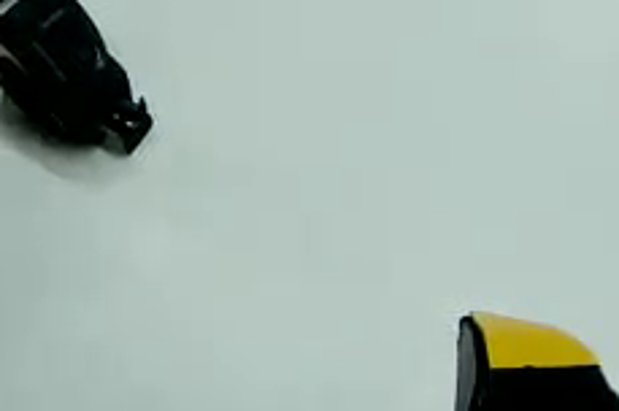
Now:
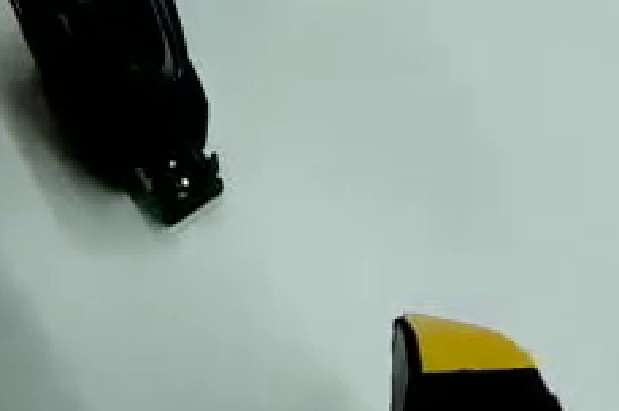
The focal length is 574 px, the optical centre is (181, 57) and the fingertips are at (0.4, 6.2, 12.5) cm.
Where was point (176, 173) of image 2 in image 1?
[122, 120]
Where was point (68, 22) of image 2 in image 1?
[40, 46]
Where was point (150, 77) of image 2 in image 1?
[89, 70]
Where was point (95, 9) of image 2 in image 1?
[53, 32]
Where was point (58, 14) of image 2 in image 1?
[32, 44]
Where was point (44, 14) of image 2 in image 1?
[23, 47]
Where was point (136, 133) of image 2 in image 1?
[92, 103]
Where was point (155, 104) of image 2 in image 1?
[95, 86]
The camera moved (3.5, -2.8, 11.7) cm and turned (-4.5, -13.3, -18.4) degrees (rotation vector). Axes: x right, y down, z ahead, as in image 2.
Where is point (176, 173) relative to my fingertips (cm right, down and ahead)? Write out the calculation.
Match in image 1: (122, 120)
Lens distortion: small
Without the rotation = (122, 120) rotated by (4.5, 13.3, 18.4) degrees = (244, 75)
Disparity in y = 75 − 173 = -98 px
Pixels from centre = 75 − 57 = 18 px
Depth = (focal length × move down − pixels from centre × move ahead) / disparity = (574 × (-2.8) − 18 × 11.7) / (-98) = (-1607.2 − 210.6) / (-98) = -1817.8 / (-98) = 18.5 cm
Right of the camera = (x − centre x) × depth / focal length = (176 − 181) × 18.5 / 574 = -0.2 cm
Down from the camera = (y − centre y) × depth / focal length = (173 − 57) × 18.5 / 574 = 3.7 cm
From the fingertips = (right, down, depth) − fingertips = (-0.2, 3.7, 18.5) − (0.4, 6.2, 12.5) = (-0.6, -2.5, 6.0) cm
Between the fingers? no
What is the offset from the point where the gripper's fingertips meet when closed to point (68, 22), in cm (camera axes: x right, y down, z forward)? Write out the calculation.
Match in image 1: (40, 46)
Lens distortion: small
Without the rotation = (40, 46) rotated by (4.5, 13.3, 18.4) degrees = (191, -20)
Disparity in x = 191 − 68 = 123 px
Pixels from centre = 191 − 181 = 10 px
Depth = (focal length × move right − pixels from centre × move ahead) / disparity = (574 × 3.5 − 10 × 11.7) / 123 = (2009 − 117) / 123 = 1892 / 123 = 15.4 cm
Right of the camera = (x − centre x) × depth / focal length = (68 − 181) × 15.4 / 574 = -3.0 cm
Down from the camera = (y − centre y) × depth / focal length = (22 − 57) × 15.4 / 574 = -0.9 cm
From the fingertips = (right, down, depth) − fingertips = (-3.0, -0.9, 15.4) − (0.4, 6.2, 12.5) = (-3.4, -7.1, 2.9) cm
Between the fingers? no
